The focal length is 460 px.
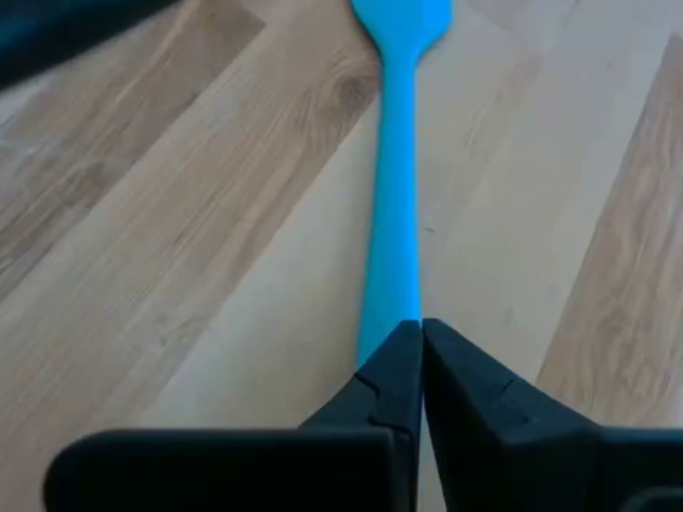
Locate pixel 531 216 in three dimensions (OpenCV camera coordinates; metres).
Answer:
(0.063, -0.013, 0.149)

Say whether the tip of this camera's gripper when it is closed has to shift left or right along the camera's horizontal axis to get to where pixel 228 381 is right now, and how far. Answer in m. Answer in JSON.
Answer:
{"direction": "left", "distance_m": 0.048}

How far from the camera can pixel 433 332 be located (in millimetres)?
95

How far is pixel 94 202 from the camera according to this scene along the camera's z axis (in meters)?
0.13

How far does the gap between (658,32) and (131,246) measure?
224mm

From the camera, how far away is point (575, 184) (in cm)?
15.6

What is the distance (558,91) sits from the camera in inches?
6.61

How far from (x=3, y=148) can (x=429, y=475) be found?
14.2cm

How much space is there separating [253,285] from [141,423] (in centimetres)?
4.2

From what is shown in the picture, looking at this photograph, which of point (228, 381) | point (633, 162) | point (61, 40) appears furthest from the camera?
point (633, 162)

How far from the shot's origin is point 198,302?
0.406 feet

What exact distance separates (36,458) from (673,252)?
0.20m

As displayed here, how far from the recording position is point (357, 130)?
14.8 centimetres

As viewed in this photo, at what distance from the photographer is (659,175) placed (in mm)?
164

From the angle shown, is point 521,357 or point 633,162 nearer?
point 521,357

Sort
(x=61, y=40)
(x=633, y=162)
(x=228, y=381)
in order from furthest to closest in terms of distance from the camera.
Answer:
1. (x=633, y=162)
2. (x=61, y=40)
3. (x=228, y=381)

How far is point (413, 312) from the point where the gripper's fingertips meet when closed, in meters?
0.02

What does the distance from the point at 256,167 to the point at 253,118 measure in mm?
16

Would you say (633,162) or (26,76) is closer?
(26,76)

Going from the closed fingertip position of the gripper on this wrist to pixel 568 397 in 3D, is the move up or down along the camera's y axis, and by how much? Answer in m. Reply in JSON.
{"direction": "down", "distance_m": 0.022}

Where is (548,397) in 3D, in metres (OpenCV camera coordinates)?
(0.030, 0.021, 0.065)

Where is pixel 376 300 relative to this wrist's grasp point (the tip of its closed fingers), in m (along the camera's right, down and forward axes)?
(-0.010, -0.008, 0.020)

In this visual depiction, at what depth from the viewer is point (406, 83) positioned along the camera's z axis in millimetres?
153

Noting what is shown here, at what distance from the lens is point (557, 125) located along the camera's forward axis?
16.3 centimetres

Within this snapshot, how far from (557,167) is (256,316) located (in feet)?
0.37

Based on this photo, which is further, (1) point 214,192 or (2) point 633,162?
(2) point 633,162

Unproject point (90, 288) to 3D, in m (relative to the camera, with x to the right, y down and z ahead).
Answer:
(-0.063, 0.008, 0.121)
